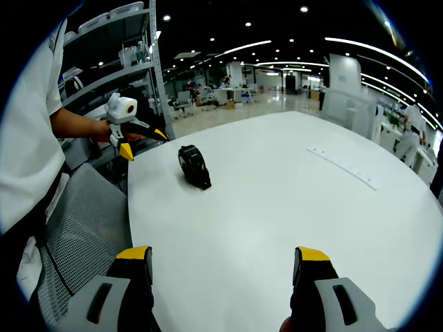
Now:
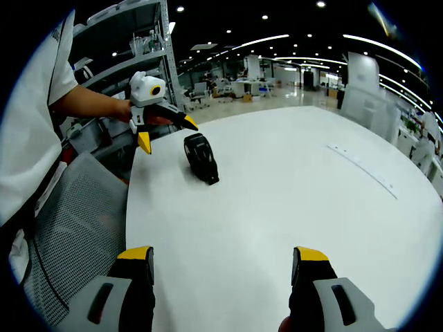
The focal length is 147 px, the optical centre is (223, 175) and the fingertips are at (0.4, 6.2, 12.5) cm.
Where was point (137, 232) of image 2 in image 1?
[142, 236]
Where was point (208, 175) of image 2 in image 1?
[201, 181]
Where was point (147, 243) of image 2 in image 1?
[146, 244]
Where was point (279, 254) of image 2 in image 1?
[275, 255]
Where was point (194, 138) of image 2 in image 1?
[188, 150]
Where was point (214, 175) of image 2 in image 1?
[206, 181]
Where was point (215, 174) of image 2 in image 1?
[207, 180]
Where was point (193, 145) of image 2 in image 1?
[188, 156]
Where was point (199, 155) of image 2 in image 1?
[193, 165]
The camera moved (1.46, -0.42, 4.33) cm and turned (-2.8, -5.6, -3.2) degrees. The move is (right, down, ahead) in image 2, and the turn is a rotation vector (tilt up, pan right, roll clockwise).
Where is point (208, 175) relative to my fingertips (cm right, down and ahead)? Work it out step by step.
Same point in image 1: (201, 181)
Lens distortion: small
Without the rotation = (201, 181) rotated by (2.8, 5.6, 3.2) degrees = (215, 173)
Parallax in x = 215 - 208 = 7 px, too small to triangulate
Estimated depth ~ 31.1 cm
Right of the camera = (x - centre x) * depth / focal length = (208 - 223) * 31.1 / 147 = -3.2 cm
Down from the camera = (y - centre y) * depth / focal length = (175 - 175) * 31.1 / 147 = 0.0 cm
Offset = (right, down, depth) - fingertips = (-3.2, 0.0, 31.1) - (0.4, 6.2, 12.5) = (-3.6, -6.2, 18.6) cm
Is that point where the fingertips would close? no
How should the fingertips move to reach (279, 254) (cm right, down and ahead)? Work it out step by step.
Same point in image 1: (275, 255)
Lens distortion: too large to triangulate
Estimated depth ~ 16.7 cm
Right of the camera ~ 7.5 cm
Down from the camera ~ 10.6 cm
Offset = (right, down, depth) - fingertips = (7.5, 10.6, 16.7) - (0.4, 6.2, 12.5) = (7.1, 4.4, 4.2) cm
Is that point where the fingertips would close? no
